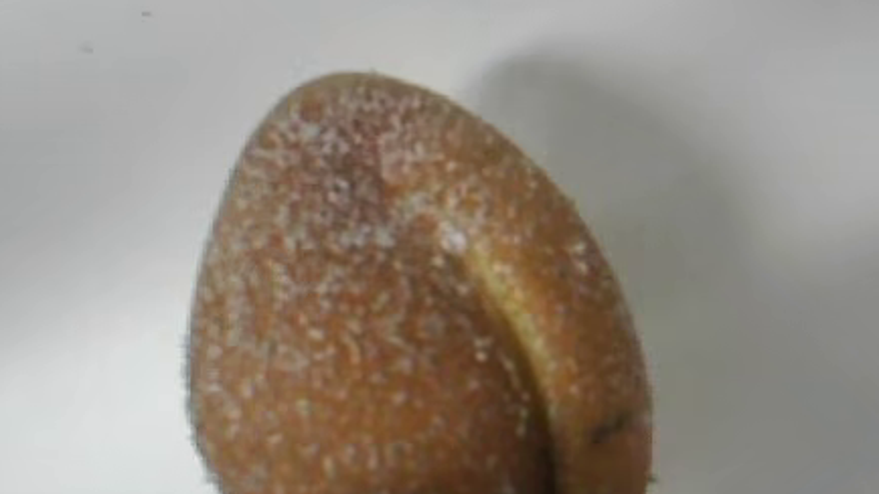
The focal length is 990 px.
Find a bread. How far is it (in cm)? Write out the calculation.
Location: (420, 381)
Opposite edges: (219, 485), (645, 485)
Span in the image = 645 − 219 = 426 px
Actual span ≈ 4.6 cm
Depth = focal length × actual span ÷ span in the image = 990 × 4.6 ÷ 426 = 10.7 cm
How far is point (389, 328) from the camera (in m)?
0.100
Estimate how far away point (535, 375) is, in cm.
10.5
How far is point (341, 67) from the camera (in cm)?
20.3
